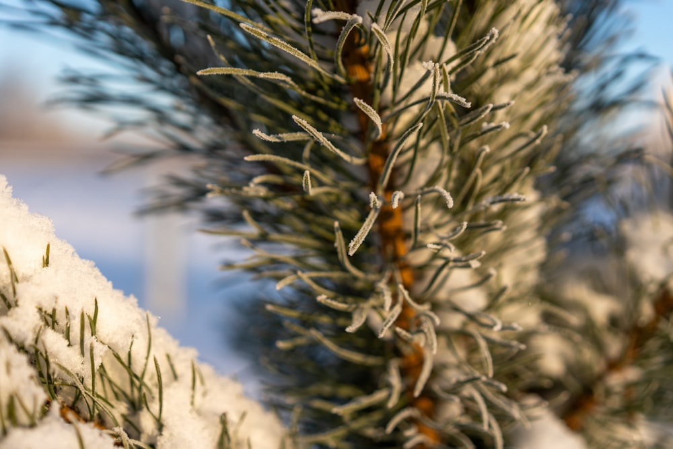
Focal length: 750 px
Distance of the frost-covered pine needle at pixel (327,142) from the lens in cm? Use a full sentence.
The frost-covered pine needle at pixel (327,142) sits 33.4cm from the camera.
